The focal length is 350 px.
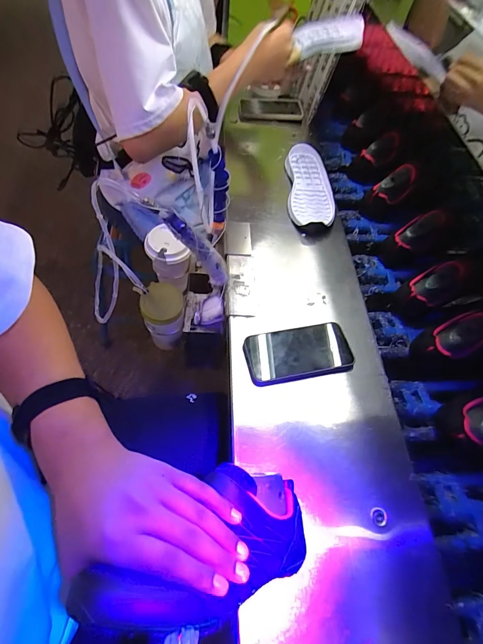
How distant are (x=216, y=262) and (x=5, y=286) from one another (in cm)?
31.1

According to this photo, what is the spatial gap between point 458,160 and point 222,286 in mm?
800

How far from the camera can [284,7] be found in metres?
1.053

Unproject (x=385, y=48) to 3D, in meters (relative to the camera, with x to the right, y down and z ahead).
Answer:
(0.627, -1.190, 1.507)

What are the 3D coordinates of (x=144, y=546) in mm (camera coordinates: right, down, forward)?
(-69, 159, 245)

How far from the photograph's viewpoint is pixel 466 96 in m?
0.712

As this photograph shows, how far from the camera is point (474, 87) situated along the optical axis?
671 millimetres

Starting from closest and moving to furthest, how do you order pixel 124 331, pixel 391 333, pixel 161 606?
pixel 161 606
pixel 391 333
pixel 124 331

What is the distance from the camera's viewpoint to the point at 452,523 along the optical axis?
1.571ft

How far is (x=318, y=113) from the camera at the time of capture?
1.089m

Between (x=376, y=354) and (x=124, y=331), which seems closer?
(x=376, y=354)

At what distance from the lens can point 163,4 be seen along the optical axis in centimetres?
54.5

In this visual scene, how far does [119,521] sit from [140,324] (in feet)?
3.732

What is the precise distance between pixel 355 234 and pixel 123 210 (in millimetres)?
556

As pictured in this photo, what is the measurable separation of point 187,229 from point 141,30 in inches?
11.61

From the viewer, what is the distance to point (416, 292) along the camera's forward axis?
23.63 inches

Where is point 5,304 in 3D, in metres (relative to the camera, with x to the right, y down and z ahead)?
(-0.205, -0.015, 0.300)

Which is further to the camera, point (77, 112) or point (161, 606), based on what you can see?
point (77, 112)

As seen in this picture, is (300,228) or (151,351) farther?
(151,351)

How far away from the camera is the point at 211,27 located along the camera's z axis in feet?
2.882

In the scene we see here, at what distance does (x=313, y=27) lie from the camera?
0.690 meters

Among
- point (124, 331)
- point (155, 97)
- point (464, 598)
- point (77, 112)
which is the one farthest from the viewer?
point (124, 331)

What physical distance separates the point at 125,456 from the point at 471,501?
1.603 ft
